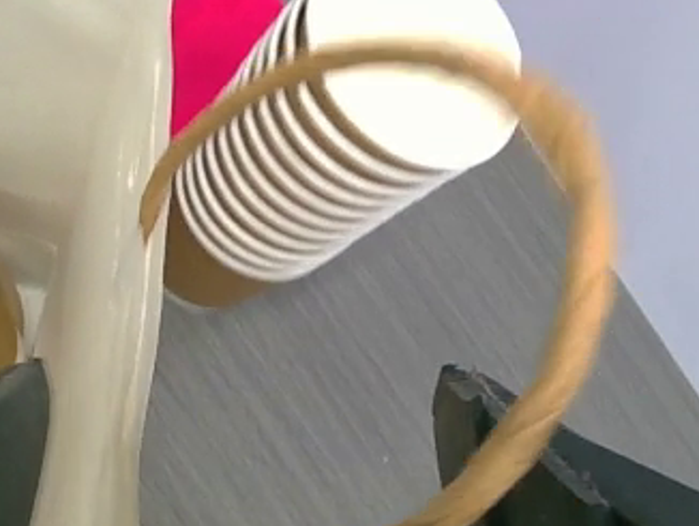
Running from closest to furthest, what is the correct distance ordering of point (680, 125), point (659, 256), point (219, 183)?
point (219, 183) → point (680, 125) → point (659, 256)

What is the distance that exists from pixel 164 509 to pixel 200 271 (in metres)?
0.122

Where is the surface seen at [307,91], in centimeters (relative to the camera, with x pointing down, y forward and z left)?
(-5.7, 28.3, 1.4)

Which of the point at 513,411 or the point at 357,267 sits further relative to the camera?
the point at 357,267

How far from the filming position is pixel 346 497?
469 mm

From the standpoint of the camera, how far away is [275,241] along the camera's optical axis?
0.356m

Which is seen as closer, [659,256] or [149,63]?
[149,63]

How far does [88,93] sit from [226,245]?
0.421 feet

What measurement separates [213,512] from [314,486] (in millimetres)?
62

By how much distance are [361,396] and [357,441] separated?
28 millimetres

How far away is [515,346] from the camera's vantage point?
57.7 centimetres

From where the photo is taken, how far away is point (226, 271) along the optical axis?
0.395m

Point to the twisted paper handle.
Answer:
(582,312)

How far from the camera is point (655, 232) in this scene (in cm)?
62.4

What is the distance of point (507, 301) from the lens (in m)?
0.589

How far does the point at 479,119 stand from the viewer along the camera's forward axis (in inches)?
11.75

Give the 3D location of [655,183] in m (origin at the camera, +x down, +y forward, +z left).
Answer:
(-0.054, 0.608, -0.210)

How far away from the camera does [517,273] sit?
60.3 cm
